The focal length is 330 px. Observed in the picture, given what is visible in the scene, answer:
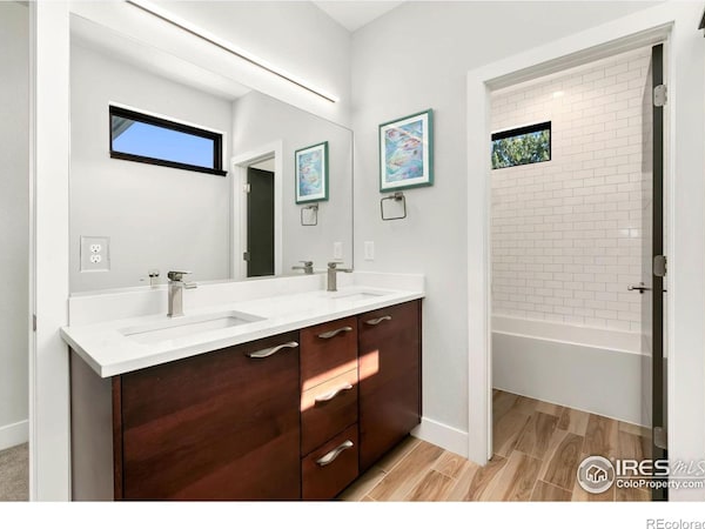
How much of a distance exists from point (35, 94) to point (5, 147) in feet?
3.84

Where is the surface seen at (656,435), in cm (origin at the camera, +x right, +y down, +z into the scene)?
(130, 73, 146)

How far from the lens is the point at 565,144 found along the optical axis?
294 centimetres

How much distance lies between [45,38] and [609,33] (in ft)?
7.17

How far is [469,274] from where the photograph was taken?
1.82 meters

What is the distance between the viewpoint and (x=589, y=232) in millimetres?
2814

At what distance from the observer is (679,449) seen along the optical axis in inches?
51.9

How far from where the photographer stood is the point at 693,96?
126cm

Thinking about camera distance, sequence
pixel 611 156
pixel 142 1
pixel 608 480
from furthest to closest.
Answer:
pixel 611 156, pixel 608 480, pixel 142 1

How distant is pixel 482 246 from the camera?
1771 millimetres

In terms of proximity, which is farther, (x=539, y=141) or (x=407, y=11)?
(x=539, y=141)

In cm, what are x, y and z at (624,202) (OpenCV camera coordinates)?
(213, -48, 267)

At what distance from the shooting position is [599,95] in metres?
2.78

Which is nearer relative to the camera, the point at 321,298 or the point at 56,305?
the point at 56,305

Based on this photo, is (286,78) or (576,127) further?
(576,127)

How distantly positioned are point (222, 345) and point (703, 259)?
173 cm

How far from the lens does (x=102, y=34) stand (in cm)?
130

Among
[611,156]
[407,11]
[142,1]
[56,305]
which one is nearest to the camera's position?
[56,305]

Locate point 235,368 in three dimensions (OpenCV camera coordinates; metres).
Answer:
(-0.38, 0.33, 1.06)

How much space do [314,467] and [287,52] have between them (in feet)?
7.15

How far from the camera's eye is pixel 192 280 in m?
1.56

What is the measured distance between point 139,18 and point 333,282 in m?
1.58

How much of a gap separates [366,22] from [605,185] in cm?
225
